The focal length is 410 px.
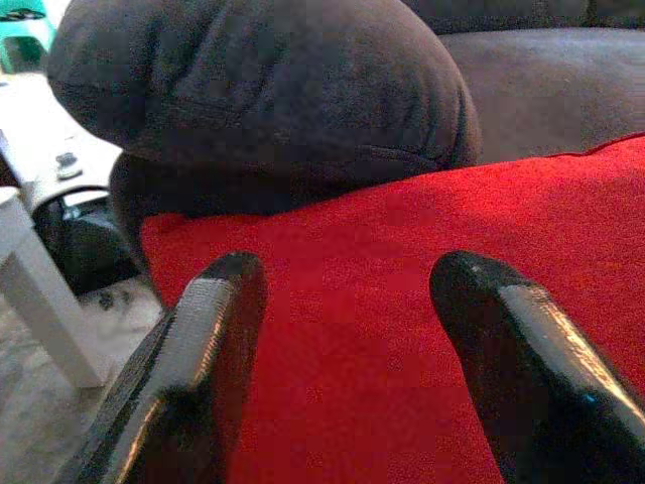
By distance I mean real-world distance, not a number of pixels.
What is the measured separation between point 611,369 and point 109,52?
0.730ft

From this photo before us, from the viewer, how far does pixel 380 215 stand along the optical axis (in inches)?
8.59

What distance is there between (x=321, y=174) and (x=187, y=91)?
82 millimetres

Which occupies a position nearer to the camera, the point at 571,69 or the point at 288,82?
the point at 288,82

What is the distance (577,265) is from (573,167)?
6.8 cm

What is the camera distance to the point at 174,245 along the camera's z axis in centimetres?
25.4

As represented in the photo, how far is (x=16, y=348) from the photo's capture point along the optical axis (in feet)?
2.54

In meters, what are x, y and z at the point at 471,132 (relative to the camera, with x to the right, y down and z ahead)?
(0.089, -0.067, 0.251)

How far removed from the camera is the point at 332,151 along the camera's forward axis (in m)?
0.22

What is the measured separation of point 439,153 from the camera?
0.24 m

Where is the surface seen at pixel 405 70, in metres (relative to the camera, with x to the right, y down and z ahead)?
(0.041, -0.091, 0.216)

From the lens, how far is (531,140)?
0.34 meters

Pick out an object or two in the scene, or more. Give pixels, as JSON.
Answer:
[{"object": "red fabric", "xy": [404, 301]}]

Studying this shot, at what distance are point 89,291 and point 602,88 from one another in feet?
3.10

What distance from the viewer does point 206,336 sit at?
65mm

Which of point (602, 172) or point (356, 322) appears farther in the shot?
point (602, 172)

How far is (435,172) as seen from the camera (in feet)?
0.80
